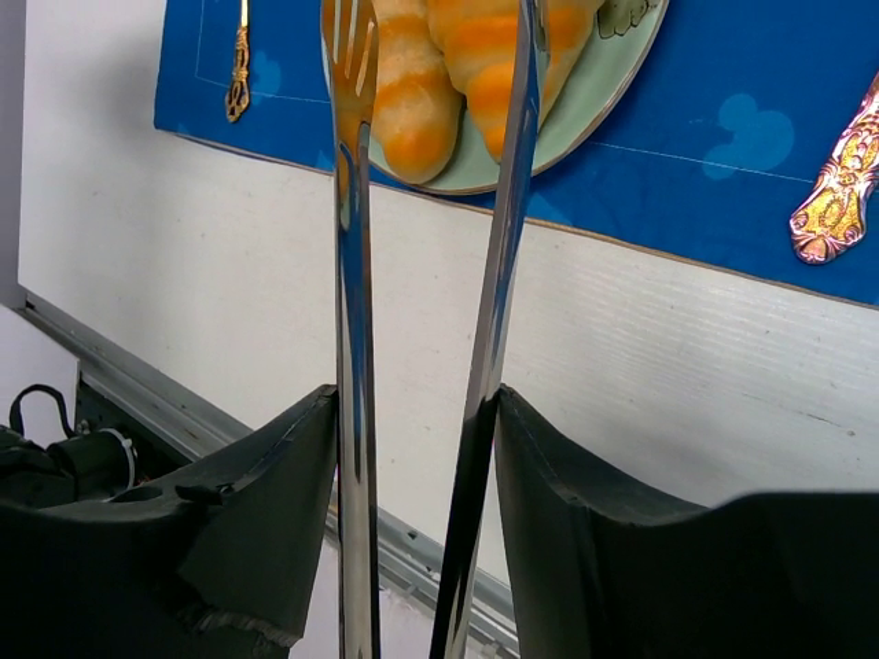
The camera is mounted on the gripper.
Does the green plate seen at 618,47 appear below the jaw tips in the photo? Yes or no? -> no
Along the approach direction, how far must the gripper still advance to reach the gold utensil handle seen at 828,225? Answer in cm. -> 9 cm
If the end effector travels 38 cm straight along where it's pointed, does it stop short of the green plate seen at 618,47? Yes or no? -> no
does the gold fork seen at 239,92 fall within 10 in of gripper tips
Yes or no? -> no
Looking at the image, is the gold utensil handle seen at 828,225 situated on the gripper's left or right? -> right
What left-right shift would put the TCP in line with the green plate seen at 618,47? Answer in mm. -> right: 86 mm
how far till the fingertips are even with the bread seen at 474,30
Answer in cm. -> 18 cm
